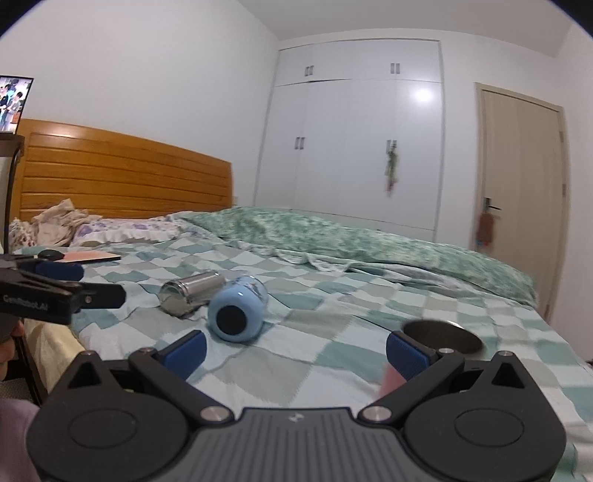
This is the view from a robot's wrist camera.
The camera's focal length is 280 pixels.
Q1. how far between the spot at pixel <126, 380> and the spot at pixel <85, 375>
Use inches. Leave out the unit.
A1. 0.6

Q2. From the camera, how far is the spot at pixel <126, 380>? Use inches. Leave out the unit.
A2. 3.0

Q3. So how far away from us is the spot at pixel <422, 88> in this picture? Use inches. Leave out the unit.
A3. 74.1

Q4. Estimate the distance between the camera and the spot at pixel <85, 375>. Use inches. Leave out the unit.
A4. 2.6

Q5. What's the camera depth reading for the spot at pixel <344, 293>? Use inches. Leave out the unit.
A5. 28.2

